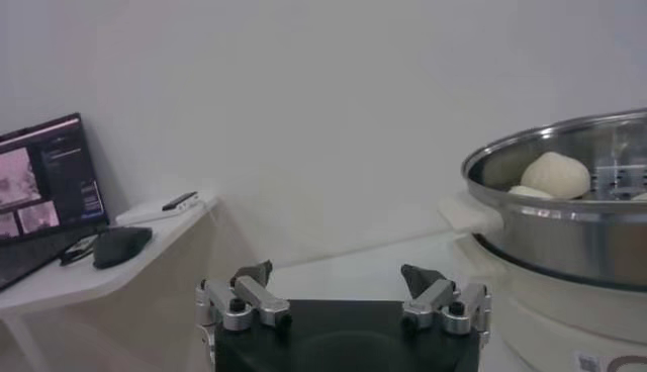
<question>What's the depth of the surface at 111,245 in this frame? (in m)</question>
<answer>0.483m.</answer>
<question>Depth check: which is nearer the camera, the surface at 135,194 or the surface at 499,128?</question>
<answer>The surface at 499,128.</answer>
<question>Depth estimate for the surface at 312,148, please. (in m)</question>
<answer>0.696m.</answer>
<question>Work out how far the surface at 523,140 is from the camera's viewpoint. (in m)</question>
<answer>0.450m.</answer>
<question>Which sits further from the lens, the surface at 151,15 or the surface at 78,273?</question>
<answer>The surface at 151,15.</answer>
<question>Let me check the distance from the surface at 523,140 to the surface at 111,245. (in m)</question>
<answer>0.602m.</answer>
